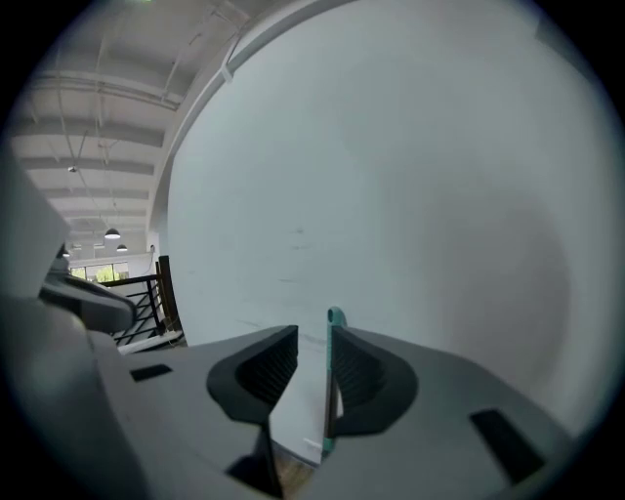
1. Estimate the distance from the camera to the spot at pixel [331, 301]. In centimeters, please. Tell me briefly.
The camera is 22.7 centimeters from the spot at pixel [331, 301].
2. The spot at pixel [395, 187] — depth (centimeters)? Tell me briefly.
Its depth is about 17.5 centimeters.
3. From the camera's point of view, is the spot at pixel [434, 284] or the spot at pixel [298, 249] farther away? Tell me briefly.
The spot at pixel [298, 249] is further.
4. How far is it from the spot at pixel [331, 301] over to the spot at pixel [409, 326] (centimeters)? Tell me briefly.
About 12.1 centimeters apart.
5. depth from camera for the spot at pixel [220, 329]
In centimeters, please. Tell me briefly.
That's 45.7 centimeters.
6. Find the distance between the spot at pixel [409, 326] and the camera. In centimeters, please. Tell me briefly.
Maybe 16.7 centimeters.
